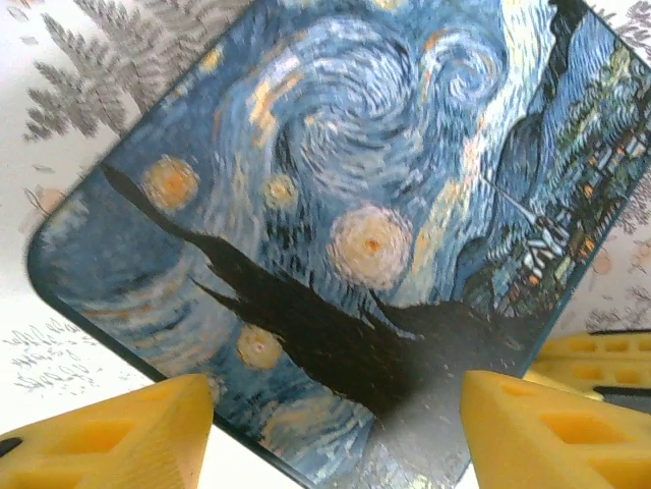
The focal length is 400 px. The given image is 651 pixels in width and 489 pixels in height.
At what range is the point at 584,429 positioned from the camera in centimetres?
7.1

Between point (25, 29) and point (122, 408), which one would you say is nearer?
point (122, 408)

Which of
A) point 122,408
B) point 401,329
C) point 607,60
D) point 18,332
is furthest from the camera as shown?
point 18,332

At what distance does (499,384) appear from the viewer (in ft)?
0.266

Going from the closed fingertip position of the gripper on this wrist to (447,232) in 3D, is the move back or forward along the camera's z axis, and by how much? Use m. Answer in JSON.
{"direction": "forward", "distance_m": 0.021}

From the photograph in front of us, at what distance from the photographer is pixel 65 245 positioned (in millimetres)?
95

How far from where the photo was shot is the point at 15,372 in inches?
6.11

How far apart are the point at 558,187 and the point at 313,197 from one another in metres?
0.078

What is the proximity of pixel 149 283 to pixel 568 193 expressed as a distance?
126 mm

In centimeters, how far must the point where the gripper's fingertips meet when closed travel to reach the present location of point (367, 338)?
1.9

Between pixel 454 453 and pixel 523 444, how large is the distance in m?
0.050

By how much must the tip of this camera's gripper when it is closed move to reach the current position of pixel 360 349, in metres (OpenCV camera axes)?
(0.007, -0.006, 0.013)

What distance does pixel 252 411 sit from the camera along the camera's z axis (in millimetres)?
100

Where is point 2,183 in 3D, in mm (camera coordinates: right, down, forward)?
(-133, -25, 160)

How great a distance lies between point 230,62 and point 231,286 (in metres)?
0.060

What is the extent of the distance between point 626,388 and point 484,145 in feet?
0.330

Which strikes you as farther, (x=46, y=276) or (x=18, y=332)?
(x=18, y=332)

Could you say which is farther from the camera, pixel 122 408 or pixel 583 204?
pixel 583 204

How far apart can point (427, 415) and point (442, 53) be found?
0.105 meters

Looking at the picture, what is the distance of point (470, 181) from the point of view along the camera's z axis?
118 mm

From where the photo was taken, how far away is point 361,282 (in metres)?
0.109

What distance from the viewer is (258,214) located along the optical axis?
104mm

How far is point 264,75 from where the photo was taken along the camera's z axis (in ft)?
0.351

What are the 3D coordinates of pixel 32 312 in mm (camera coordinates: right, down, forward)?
(-120, 27, 158)

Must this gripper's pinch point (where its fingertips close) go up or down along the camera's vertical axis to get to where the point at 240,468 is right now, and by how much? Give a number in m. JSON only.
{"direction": "down", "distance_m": 0.061}

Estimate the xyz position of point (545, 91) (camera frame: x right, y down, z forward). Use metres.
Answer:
(0.069, -0.049, 0.125)

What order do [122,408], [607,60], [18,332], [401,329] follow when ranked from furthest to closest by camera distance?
1. [18,332]
2. [607,60]
3. [401,329]
4. [122,408]
